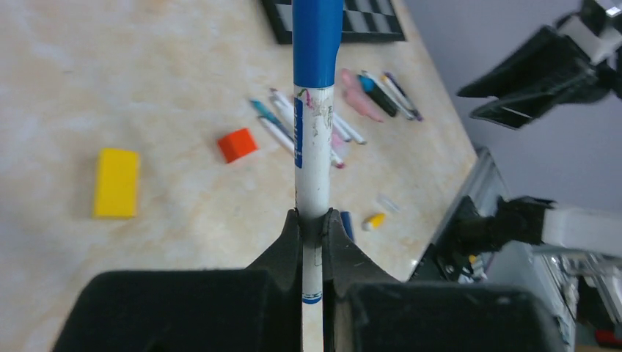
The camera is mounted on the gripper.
Assess if the spot at pixel x=466, y=246 is at a larger distance from the camera than the spot at pixel x=94, y=272.
A: No
B: Yes
B: Yes
camera to the spot at pixel x=247, y=242 distance pls
A: 15cm
B: 31cm
B: 31cm
How much distance separates the camera from the spot at pixel x=378, y=317?
A: 6cm
B: 9cm
C: 3cm
C: 3cm
